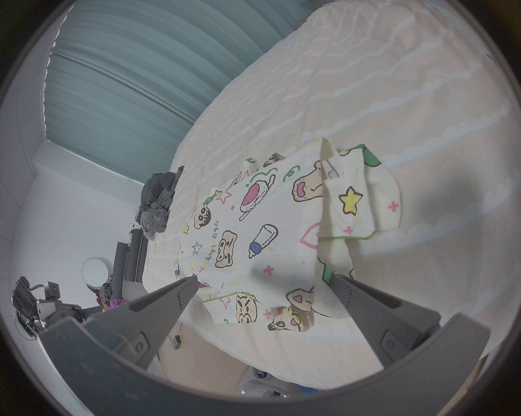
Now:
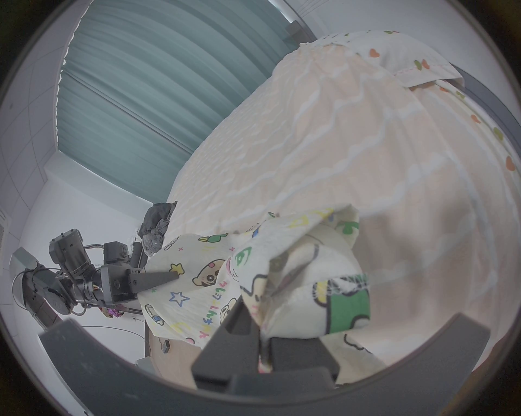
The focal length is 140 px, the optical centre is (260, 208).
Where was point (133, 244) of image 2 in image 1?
[132, 231]
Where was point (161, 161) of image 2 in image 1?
[159, 135]
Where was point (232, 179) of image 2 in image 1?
[303, 90]
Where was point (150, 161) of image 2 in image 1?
[147, 136]
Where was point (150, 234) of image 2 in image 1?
[151, 209]
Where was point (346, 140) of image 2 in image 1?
out of view
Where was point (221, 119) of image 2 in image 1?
[229, 82]
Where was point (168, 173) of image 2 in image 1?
[166, 149]
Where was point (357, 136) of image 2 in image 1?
out of view
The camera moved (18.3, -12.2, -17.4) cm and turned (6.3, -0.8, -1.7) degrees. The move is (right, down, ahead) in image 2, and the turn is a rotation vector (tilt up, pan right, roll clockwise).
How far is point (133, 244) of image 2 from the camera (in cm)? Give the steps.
Same point in image 1: (132, 231)
Lens distortion: too large to triangulate
Estimated depth ≈ 191.3 cm
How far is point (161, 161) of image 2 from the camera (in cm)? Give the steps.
Same point in image 1: (159, 135)
Lens distortion: too large to triangulate
Estimated depth ≈ 167.8 cm
